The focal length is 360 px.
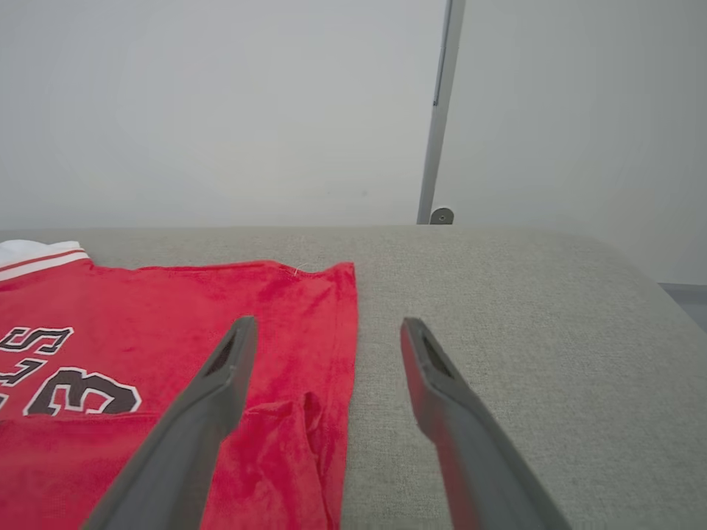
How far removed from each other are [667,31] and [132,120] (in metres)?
0.81

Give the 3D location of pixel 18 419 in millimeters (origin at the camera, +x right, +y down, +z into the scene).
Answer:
(-219, 102, 212)

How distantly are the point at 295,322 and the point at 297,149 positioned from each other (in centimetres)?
39.1

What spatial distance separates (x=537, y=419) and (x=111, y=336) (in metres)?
0.32

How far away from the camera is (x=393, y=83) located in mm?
554

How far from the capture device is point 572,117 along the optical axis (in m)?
0.59

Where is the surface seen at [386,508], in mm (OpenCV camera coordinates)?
(18, 132, 196)

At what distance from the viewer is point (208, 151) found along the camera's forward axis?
1.919 feet

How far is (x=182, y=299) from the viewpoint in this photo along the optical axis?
1.021ft

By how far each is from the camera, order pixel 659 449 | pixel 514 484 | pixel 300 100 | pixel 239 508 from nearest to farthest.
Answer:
1. pixel 514 484
2. pixel 239 508
3. pixel 659 449
4. pixel 300 100

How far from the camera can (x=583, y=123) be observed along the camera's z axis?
1.954ft

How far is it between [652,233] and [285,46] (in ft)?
2.42

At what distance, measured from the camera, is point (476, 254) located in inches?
15.44

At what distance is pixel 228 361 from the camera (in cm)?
8.6

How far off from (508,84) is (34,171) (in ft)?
2.58

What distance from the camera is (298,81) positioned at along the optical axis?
541mm

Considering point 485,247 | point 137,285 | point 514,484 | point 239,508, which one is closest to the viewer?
point 514,484

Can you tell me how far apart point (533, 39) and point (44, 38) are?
2.310 feet

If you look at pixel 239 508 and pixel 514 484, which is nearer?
pixel 514 484

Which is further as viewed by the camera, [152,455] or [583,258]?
[583,258]

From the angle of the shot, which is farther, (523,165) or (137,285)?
(523,165)

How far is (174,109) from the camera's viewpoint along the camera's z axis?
54.3 cm

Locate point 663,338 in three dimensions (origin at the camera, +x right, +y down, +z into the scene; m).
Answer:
(0.248, 0.059, 0.303)
